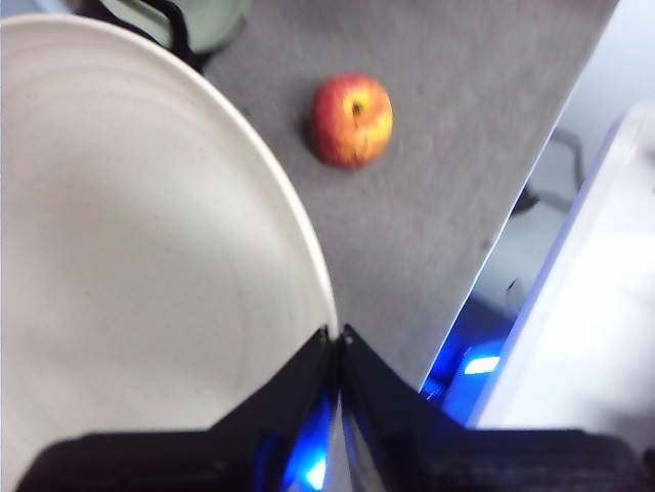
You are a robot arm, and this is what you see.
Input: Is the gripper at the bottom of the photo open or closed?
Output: Closed
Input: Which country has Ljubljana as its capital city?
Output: Slovenia
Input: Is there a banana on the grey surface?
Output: No
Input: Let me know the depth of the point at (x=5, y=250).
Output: 18.6 cm
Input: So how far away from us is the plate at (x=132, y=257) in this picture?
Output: 17.4 cm
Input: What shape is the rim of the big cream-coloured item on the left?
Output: Round
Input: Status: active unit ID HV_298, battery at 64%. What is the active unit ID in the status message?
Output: HV_298
